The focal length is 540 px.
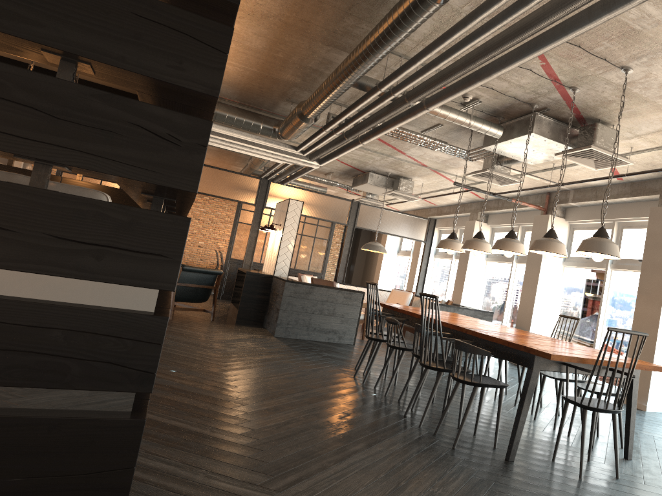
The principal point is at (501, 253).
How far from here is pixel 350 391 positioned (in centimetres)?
501

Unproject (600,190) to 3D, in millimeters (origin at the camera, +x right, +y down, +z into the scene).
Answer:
(1562, -1003, 8527)

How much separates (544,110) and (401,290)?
6913mm

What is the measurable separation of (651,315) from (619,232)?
1.96 metres

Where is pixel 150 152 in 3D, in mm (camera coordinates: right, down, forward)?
(-1308, -377, 2001)

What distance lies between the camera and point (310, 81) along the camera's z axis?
5.96 meters

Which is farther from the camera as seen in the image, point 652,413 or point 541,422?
point 652,413

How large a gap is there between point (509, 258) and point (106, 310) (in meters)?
9.45

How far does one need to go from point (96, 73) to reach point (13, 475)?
1.47 metres

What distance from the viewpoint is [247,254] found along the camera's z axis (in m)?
11.3

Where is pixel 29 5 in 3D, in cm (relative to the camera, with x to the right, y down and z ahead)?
(-160, -84, 182)

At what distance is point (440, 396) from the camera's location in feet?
18.1

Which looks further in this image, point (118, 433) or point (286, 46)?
point (286, 46)

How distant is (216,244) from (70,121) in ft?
48.8

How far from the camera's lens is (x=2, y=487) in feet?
5.93

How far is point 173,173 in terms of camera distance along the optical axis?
6.69 ft

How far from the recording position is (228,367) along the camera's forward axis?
5128 mm

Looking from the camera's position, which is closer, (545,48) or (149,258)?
(149,258)

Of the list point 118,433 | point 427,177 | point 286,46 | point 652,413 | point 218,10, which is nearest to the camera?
point 118,433

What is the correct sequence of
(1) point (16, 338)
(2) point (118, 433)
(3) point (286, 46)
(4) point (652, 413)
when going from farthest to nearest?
(4) point (652, 413), (3) point (286, 46), (2) point (118, 433), (1) point (16, 338)

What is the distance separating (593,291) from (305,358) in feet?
15.2

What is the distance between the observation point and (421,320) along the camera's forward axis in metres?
4.46

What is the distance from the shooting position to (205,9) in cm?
223
